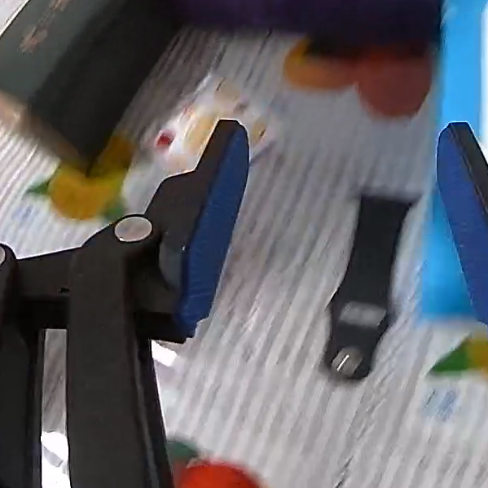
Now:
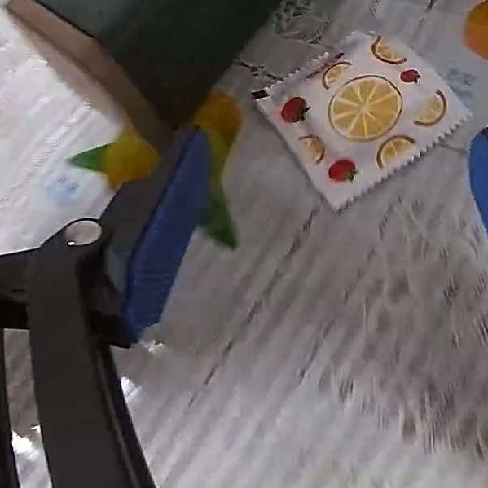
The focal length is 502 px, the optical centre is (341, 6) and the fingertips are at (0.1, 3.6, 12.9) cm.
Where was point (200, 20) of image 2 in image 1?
[95, 85]
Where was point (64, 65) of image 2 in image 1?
[12, 126]
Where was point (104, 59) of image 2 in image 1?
[37, 120]
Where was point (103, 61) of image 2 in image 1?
[37, 122]
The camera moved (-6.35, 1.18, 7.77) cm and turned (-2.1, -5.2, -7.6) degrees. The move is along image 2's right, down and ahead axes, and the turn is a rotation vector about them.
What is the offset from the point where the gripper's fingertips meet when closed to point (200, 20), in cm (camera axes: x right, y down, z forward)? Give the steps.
In image 1: (95, 85)
Lens distortion: too large to triangulate
Depth by eye ≈ 18.6 cm
Right of the camera ≈ -5.4 cm
Down from the camera ≈ 0.6 cm
From the fingertips = (right, down, depth) - fingertips = (-5.4, 0.6, 18.6) - (0.1, 3.6, 12.9) = (-5.5, -3.0, 5.7) cm
Would the fingertips close on that exact spot? no
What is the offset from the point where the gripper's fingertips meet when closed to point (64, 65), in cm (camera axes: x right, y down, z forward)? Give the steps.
In image 1: (12, 126)
Lens distortion: too large to triangulate
Depth by eye ≈ 17.4 cm
Right of the camera ≈ -10.8 cm
Down from the camera ≈ 2.3 cm
From the fingertips = (right, down, depth) - fingertips = (-10.8, 2.3, 17.4) - (0.1, 3.6, 12.9) = (-10.9, -1.3, 4.5) cm
Would the fingertips close on that exact spot? no
